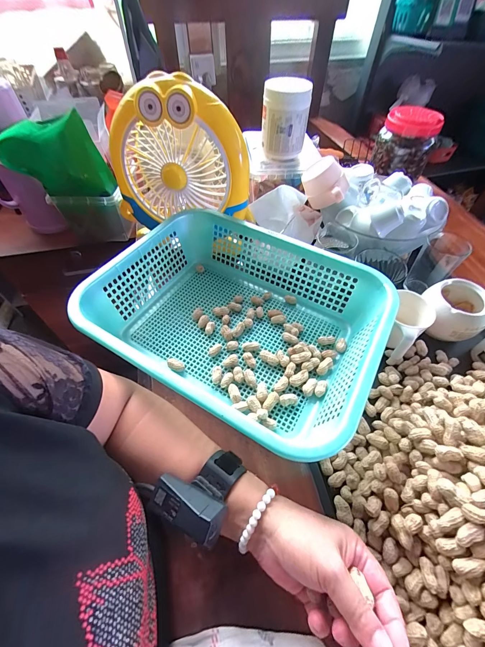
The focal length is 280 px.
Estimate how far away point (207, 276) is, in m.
0.361
